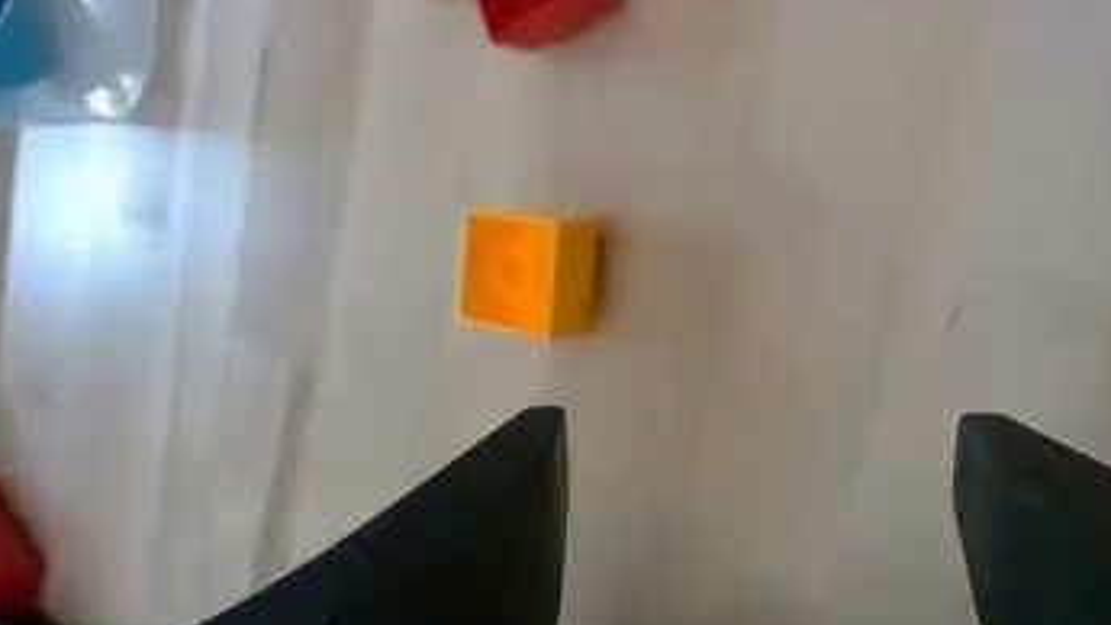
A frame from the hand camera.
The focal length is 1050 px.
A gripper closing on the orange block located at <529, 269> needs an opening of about 4.0 centimeters.
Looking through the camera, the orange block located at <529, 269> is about 27.6 centimeters away.
